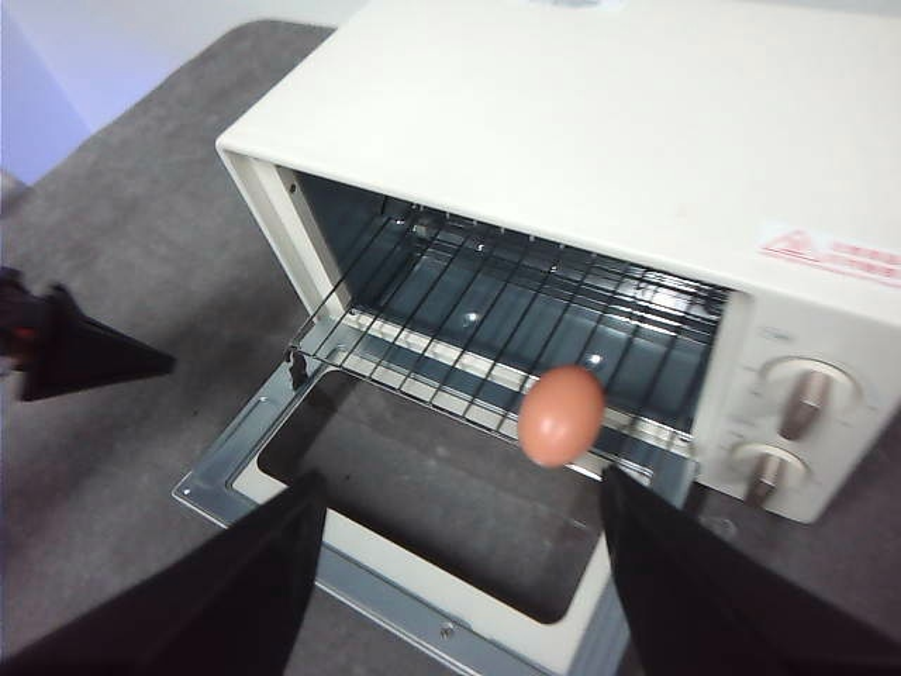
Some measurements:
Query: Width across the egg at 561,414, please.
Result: 47 mm
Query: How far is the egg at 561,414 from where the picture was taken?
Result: 347 mm
